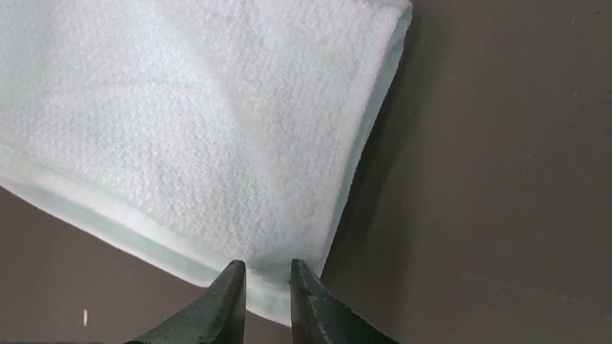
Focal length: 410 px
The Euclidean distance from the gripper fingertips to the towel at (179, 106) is 0.080 m.
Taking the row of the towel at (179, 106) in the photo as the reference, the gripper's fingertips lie below it.
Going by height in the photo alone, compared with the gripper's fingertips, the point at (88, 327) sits lower.
